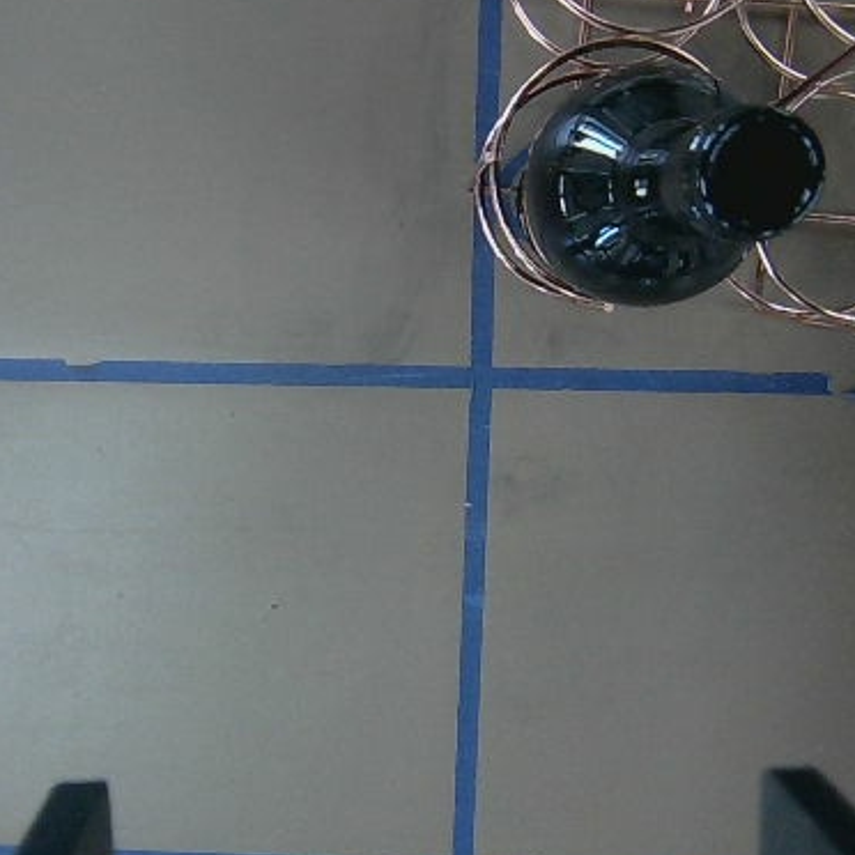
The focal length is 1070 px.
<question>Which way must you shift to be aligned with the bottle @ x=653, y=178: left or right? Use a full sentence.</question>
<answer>From the hand's current position, the bottle @ x=653, y=178 is to the right.</answer>
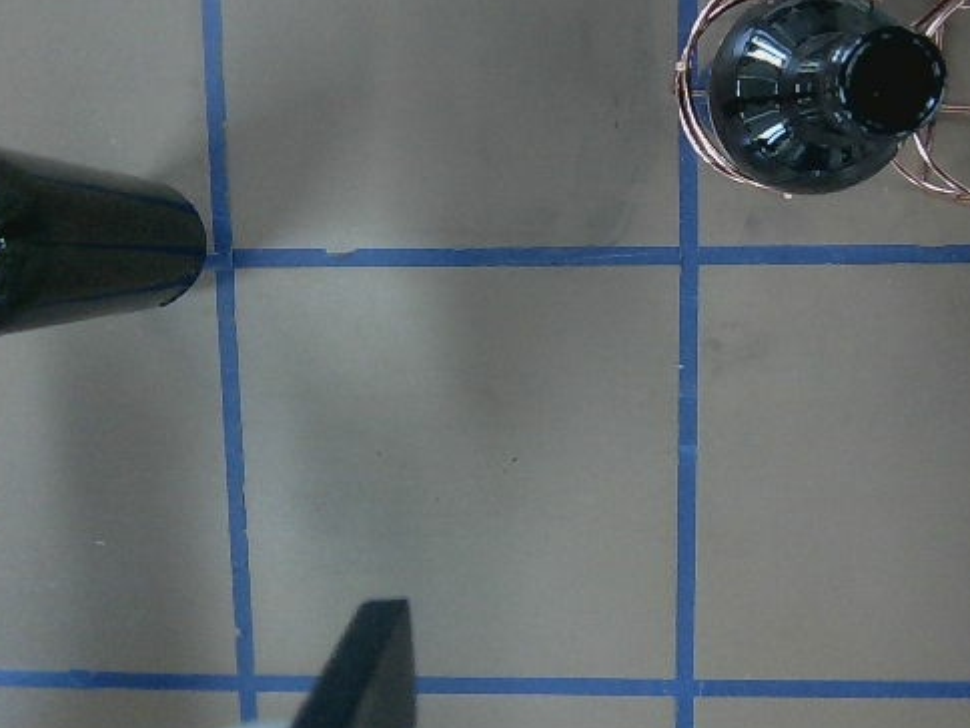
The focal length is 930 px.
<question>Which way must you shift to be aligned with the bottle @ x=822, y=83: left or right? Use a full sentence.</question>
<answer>From the hand's current position, the bottle @ x=822, y=83 is to the right.</answer>
